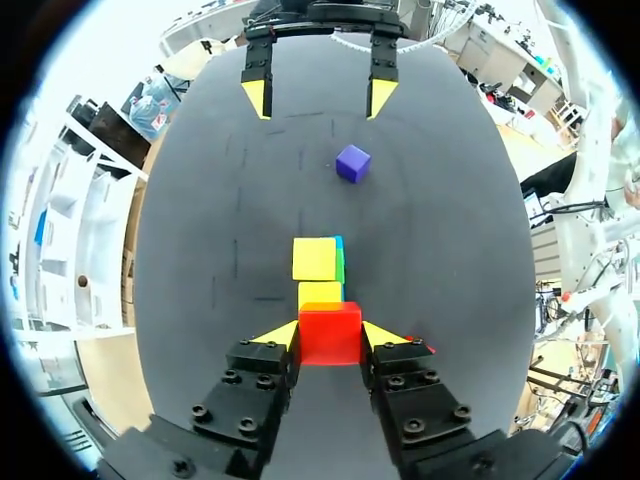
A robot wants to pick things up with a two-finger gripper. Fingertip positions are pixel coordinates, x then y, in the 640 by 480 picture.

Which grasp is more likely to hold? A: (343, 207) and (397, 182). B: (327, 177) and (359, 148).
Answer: B

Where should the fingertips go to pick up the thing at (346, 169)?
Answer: [[335, 156], [369, 180]]

